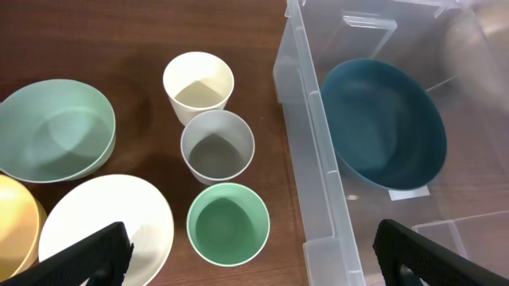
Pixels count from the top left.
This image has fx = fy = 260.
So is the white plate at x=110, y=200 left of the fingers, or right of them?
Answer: left
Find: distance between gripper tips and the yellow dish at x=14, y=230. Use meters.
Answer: about 0.312 m
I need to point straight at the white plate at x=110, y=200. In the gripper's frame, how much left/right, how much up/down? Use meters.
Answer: left 0.162 m, down 0.111 m
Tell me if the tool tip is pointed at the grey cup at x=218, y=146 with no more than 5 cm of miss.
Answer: no
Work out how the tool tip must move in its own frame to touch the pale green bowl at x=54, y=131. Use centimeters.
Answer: left 24.6 cm, down 5.2 cm, forward 21.5 cm
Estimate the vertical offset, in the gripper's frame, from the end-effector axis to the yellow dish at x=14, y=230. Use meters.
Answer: down 0.128 m
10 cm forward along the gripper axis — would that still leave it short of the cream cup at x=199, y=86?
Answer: yes
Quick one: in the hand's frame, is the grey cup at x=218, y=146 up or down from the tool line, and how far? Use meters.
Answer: down 0.083 m
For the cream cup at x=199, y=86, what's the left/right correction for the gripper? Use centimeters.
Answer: left 7.7 cm
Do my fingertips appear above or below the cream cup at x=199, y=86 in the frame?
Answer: below
